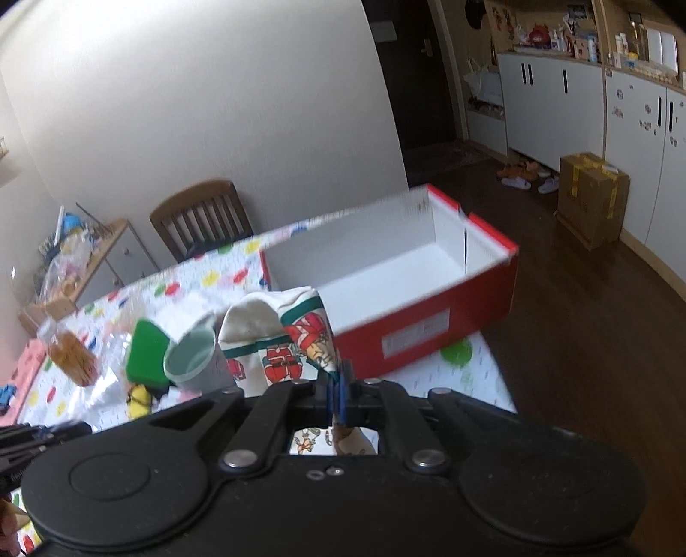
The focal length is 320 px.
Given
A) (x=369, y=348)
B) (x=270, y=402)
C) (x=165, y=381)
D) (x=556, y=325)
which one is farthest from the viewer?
(x=556, y=325)

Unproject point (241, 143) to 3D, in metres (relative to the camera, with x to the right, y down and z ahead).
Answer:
(-0.388, -0.607, 1.159)

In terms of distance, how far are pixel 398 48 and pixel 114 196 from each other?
8.245ft

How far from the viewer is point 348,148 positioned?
4.118 ft

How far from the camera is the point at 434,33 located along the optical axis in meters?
2.07

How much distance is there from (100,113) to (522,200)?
240.0cm

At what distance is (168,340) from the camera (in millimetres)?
445

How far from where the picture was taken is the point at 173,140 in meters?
1.08

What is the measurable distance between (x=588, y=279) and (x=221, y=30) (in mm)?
1931

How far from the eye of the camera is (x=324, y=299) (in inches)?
19.52

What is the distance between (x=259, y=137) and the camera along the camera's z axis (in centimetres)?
116.0

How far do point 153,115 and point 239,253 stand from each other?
87.9cm

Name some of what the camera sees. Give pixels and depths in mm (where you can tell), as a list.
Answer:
- grey cup [193, 360]
- red box [428, 325]: 332 mm

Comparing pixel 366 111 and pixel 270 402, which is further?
pixel 366 111

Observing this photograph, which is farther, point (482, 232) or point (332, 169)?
point (332, 169)

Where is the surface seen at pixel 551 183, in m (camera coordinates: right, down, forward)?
(1.526, -0.783, 1.803)

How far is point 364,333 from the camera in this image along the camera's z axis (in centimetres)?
30.9

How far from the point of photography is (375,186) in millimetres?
1385
